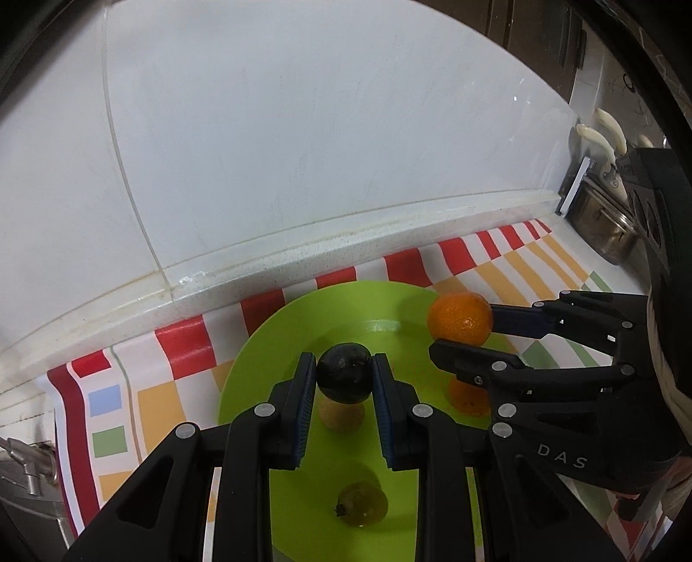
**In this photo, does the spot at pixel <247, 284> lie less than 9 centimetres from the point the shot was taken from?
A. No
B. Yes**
A.

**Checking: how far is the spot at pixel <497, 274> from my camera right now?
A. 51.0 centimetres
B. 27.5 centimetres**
B.

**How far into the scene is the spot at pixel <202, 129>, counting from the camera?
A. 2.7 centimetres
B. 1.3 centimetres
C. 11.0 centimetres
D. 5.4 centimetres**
C.

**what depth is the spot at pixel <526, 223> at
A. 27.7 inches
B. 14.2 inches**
B.

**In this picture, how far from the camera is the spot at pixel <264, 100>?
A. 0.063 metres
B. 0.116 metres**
B.

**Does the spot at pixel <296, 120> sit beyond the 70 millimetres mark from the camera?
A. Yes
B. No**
A.

